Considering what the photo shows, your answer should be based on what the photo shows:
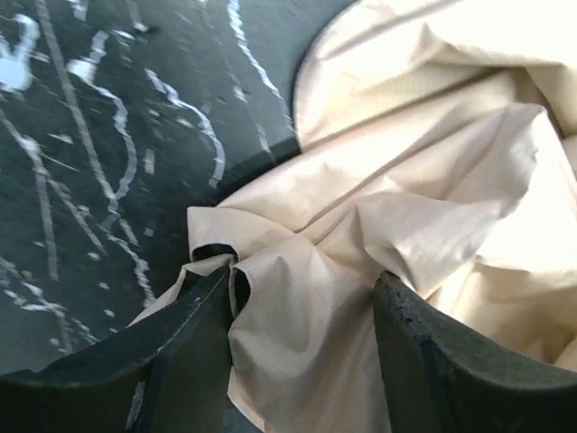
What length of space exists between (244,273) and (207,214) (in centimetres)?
2.4

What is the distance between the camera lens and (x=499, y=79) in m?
0.162

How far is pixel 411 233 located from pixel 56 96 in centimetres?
11.0

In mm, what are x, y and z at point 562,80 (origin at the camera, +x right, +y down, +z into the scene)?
(98, -48, 159)

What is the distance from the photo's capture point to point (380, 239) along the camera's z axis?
5.53 inches

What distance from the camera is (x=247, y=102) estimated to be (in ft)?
0.488

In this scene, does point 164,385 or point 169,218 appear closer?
point 164,385

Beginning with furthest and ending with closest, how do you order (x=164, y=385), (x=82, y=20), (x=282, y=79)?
(x=282, y=79)
(x=82, y=20)
(x=164, y=385)

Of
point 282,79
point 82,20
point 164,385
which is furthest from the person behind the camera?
point 282,79

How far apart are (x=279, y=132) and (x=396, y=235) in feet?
0.169

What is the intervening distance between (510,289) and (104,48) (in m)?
0.145

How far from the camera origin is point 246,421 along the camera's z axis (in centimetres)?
19.3

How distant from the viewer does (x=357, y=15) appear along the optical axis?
14.6cm

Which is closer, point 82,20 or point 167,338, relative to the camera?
point 167,338

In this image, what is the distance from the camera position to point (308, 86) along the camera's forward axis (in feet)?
0.488

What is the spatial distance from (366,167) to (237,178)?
0.044 m

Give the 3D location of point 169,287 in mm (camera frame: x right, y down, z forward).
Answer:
(-41, 25, 162)

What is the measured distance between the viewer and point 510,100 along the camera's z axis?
165 mm

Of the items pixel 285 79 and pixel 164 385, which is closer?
pixel 164 385

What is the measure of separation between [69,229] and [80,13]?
63mm

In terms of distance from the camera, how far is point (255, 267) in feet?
0.447

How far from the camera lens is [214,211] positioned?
14.7 cm

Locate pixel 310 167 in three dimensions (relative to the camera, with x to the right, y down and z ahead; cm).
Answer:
(0.8, -1.6, 15.1)
